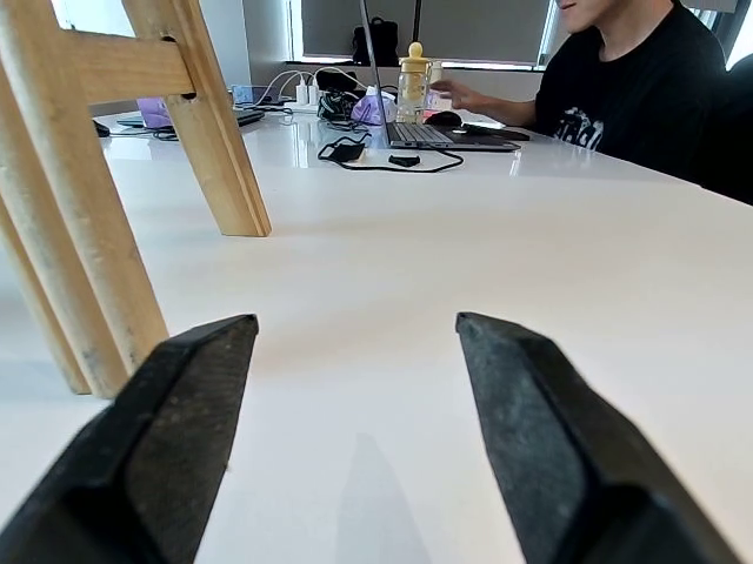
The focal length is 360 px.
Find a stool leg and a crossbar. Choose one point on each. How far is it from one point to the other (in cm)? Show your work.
Stool leg: at (82, 223), depth: about 11.5 cm
Crossbar: at (118, 65), depth: about 15.2 cm
Offset across the image: about 7.8 cm
Depth offset = 15.2 - 11.5 = 3.7 cm
Distance = sqrt(offset across the image^2 + depth offset^2) = sqrt(7.8^2 + 3.7^2) = 8.6 cm
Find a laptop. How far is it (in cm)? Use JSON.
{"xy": [440, 136], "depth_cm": 76.8}
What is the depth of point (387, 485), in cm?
11.3
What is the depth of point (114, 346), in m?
0.134
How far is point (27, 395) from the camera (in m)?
0.134
